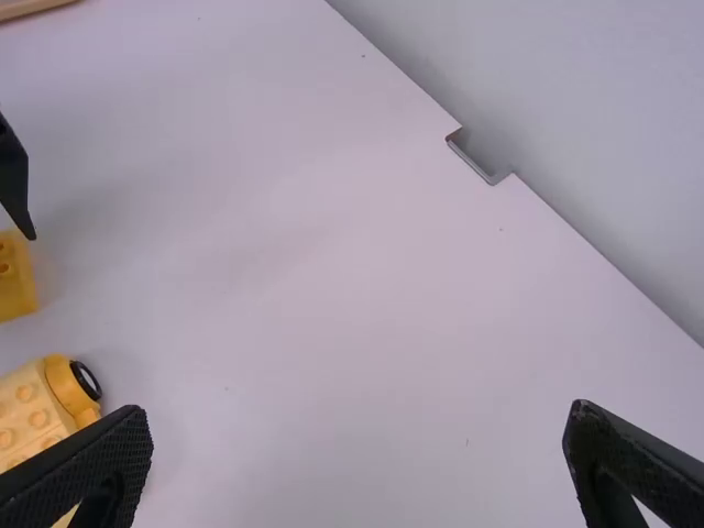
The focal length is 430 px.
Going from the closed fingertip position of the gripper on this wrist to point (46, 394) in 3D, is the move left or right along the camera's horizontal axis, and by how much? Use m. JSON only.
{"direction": "left", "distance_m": 0.161}

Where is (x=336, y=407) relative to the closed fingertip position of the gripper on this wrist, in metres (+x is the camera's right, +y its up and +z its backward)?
(-0.012, -0.056, -0.188)

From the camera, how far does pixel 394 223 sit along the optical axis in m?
0.353

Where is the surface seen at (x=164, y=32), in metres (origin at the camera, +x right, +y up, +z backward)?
(-0.180, 0.226, -0.408)

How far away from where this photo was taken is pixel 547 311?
33.9cm

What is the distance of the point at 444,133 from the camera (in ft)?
1.340

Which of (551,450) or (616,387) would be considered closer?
(551,450)

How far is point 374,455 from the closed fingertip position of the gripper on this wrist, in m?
0.197

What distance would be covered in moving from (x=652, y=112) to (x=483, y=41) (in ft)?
0.498

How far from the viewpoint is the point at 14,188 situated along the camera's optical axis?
0.224 meters

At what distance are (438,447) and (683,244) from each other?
9.84 inches

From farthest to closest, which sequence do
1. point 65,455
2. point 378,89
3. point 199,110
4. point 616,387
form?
point 378,89 → point 199,110 → point 616,387 → point 65,455

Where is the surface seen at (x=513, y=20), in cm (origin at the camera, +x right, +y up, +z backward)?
(12.9, 20.2, -34.6)

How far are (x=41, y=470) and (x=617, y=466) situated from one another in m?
0.095

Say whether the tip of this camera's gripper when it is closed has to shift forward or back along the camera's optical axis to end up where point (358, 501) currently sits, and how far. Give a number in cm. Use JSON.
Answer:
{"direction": "forward", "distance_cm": 16.5}

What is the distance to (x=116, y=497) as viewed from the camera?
0.272 ft

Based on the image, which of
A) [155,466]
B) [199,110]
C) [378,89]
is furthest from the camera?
[378,89]

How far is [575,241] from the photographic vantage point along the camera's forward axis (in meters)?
0.375

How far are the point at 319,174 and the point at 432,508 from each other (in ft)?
0.853

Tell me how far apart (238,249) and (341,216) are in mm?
85

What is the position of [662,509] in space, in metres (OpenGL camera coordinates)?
(0.048, -0.037, -0.066)

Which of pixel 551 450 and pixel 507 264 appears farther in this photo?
pixel 507 264

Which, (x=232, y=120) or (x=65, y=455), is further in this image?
(x=232, y=120)

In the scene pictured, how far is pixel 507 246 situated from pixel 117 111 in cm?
34.7

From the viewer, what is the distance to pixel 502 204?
0.381 meters

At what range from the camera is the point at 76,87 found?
36.4 centimetres

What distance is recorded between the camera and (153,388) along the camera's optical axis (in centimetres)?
27.0
